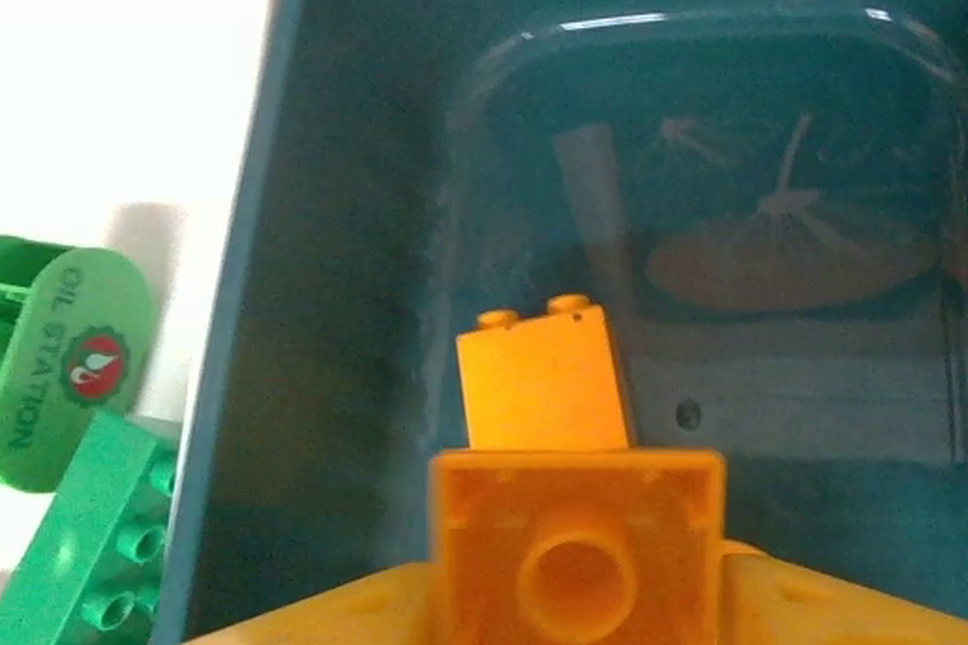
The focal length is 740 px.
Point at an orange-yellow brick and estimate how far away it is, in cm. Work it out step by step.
Pixel: (574, 557)
Endpoints: (439, 608), (715, 608)
Apparent size = 715 - 439 = 276 px
Real size ≈ 3.0 cm
Depth = focal length · real size / apparent size = 740 · 3.0 / 276 = 8.0 cm
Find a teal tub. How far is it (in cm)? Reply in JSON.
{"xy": [830, 122], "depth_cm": 18.5}
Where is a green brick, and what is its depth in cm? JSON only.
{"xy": [74, 614], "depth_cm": 16.2}
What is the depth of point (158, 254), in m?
0.219
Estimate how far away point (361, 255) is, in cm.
16.8
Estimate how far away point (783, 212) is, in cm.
18.3
